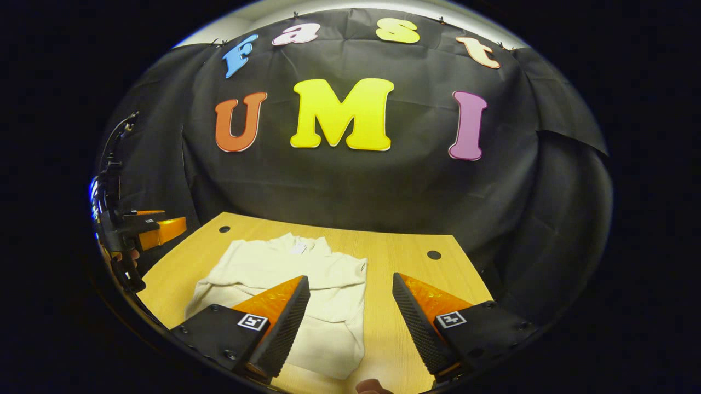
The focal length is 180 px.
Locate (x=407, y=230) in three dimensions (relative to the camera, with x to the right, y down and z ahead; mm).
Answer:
(246, 138, 727)

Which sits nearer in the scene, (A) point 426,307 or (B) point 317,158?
(A) point 426,307

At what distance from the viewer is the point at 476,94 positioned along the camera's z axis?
1.400 feet

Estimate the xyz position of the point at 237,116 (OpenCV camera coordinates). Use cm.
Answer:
(-51.3, -44.3, 57.9)

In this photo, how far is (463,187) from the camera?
61.1 centimetres

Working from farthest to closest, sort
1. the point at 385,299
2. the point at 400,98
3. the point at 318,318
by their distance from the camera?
the point at 400,98, the point at 385,299, the point at 318,318

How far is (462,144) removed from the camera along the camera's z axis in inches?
20.94

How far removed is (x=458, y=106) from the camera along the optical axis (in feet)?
1.549

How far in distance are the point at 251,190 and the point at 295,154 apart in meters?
0.296

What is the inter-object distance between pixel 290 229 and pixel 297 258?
217 mm

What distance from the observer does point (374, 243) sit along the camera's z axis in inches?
25.34

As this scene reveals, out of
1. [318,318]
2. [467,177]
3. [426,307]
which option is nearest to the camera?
[426,307]

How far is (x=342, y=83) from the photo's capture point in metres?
0.511

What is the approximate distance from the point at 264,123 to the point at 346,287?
73.2 centimetres

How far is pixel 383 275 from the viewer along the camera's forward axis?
0.479 meters

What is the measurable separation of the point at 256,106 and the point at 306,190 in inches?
19.02

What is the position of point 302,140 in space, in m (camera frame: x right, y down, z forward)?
(-0.184, -0.265, 0.606)

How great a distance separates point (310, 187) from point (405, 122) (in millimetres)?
458

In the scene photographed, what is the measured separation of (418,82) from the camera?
18.62 inches

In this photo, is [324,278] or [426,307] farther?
[324,278]

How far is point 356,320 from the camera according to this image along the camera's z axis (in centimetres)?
31.2

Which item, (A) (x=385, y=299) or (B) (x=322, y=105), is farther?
(B) (x=322, y=105)

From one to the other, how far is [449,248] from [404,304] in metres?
0.643
